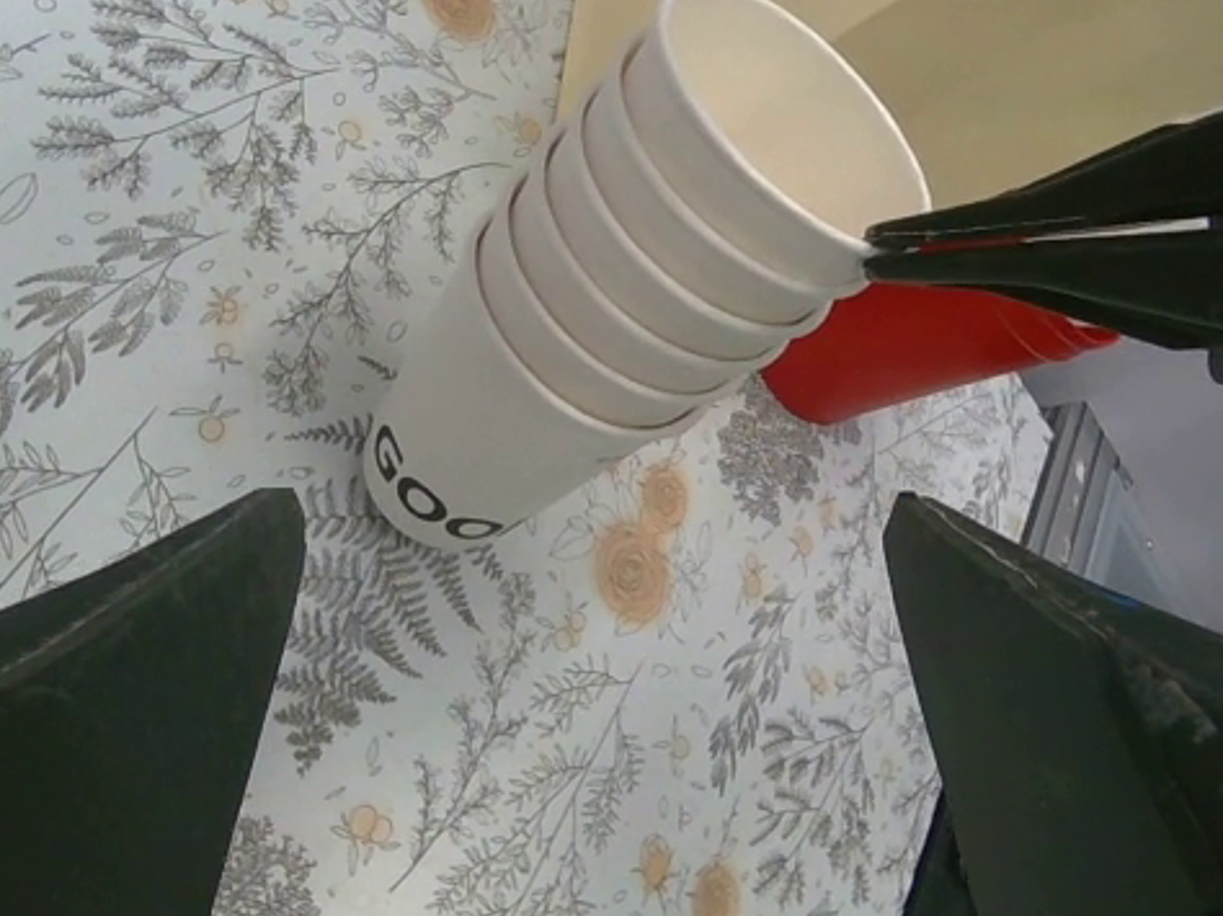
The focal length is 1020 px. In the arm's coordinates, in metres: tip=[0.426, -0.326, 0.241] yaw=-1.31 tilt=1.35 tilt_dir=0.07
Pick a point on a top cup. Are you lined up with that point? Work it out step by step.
Top cup: pixel (754, 114)
Going straight down, the gripper lands at: (129, 664)
Gap right in the picture ~ 0.090 m
Gap up in the picture ~ 0.142 m
Picture right, in the arm's axes = (cos(yaw), sin(yaw)) = (cos(-1.31), sin(-1.31)) = (0.258, -0.966)
Picture up, in the arm's axes = (-sin(yaw), cos(yaw)) = (0.966, 0.258)
Move = gap right * picture right + gap up * picture up = 0.090 * (0.258, -0.966) + 0.142 * (0.966, 0.258) = (0.160, -0.050) m
New position = tip + move = (0.426, -0.326) + (0.160, -0.050) = (0.586, -0.376) m
Distance to move = sqrt(0.160**2 + (-0.050)**2) = 0.168 m
Lined up (within 0.02 m)? 0.168 >= 0.02, so no
